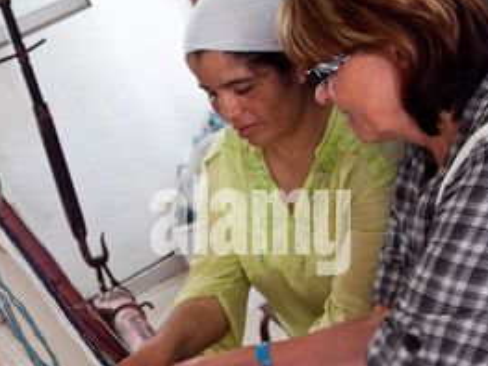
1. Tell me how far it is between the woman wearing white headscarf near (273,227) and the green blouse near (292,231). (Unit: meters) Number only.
0.046
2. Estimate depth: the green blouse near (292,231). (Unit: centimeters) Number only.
162.8
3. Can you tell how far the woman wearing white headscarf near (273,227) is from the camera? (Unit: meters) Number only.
1.660
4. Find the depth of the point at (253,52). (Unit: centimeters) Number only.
152.4
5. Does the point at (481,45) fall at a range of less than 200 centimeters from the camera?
yes
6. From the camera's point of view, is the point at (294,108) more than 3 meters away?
no
